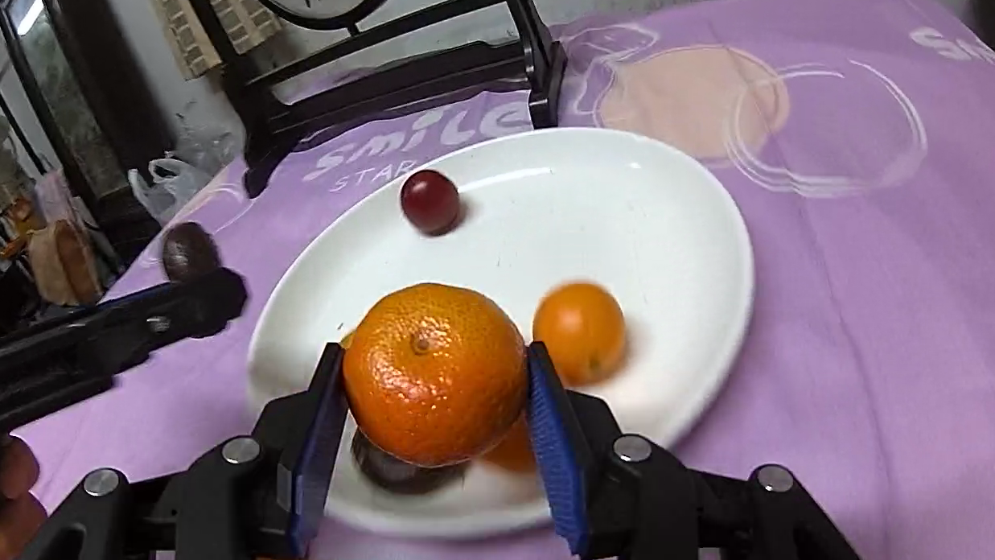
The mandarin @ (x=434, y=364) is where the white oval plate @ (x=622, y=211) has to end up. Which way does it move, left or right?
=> left
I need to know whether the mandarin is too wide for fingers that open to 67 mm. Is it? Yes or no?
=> no
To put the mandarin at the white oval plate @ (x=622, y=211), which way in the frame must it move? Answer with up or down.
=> up
